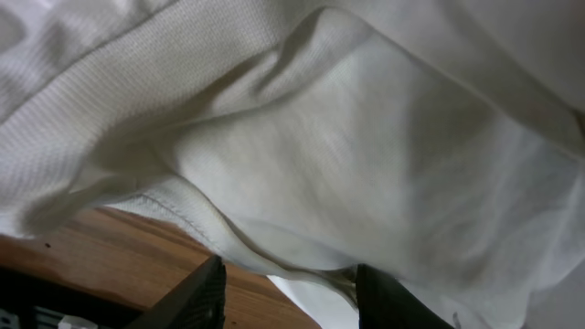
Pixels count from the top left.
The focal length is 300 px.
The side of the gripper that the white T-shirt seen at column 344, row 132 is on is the right.
